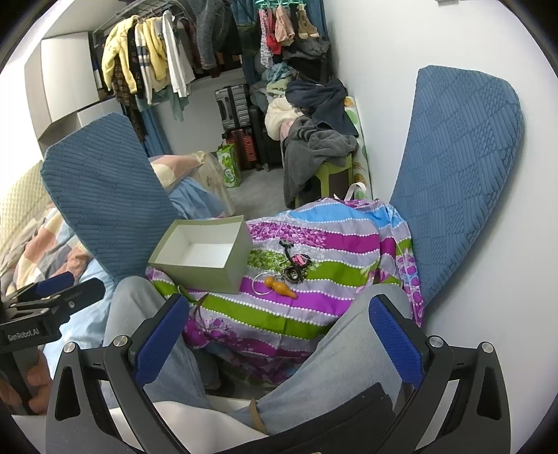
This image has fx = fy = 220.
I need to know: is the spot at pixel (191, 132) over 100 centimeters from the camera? Yes
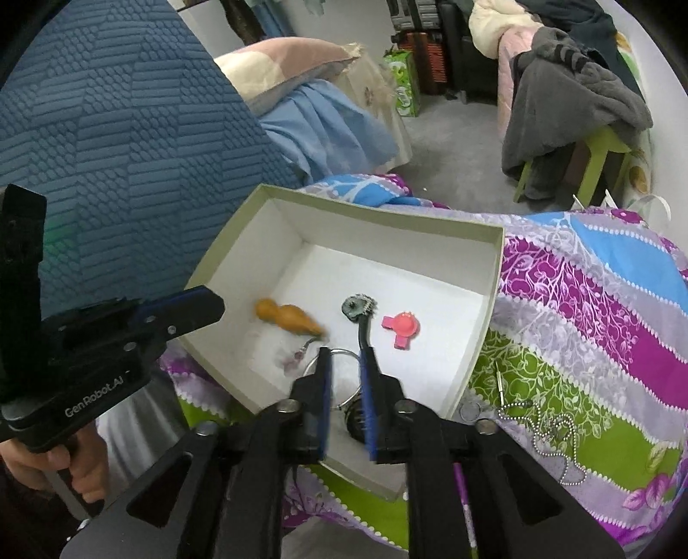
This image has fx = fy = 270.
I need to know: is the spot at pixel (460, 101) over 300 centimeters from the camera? No
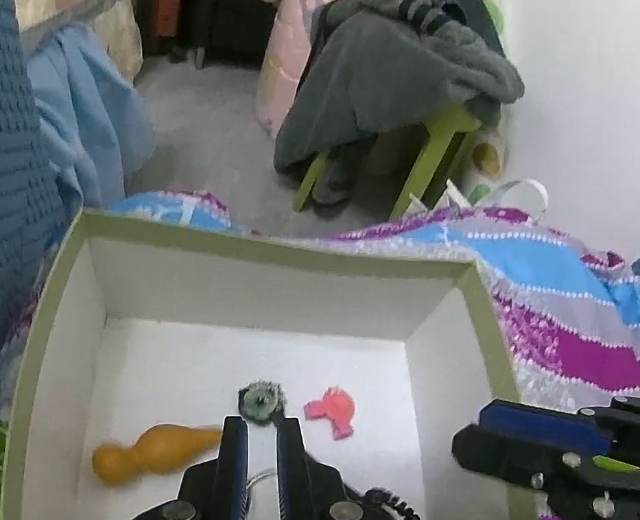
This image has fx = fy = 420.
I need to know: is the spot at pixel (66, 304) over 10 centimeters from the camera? Yes
